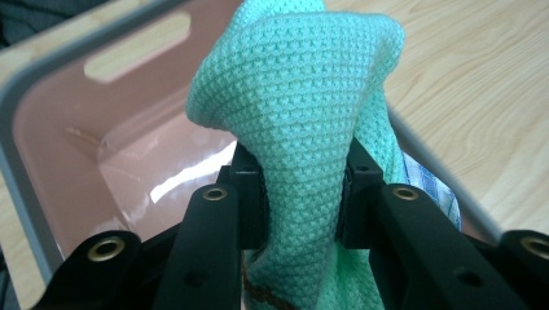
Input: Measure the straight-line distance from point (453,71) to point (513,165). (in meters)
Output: 0.10 metres
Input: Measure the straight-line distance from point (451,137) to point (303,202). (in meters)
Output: 0.23 metres
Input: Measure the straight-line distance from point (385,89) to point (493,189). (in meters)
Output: 0.13 metres
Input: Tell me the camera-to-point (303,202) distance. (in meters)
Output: 0.08 metres
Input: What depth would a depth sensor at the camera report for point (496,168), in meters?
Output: 0.24 metres
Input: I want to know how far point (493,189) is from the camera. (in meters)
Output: 0.23 metres
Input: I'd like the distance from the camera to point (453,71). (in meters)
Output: 0.27 metres
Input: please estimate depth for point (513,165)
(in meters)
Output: 0.24 metres
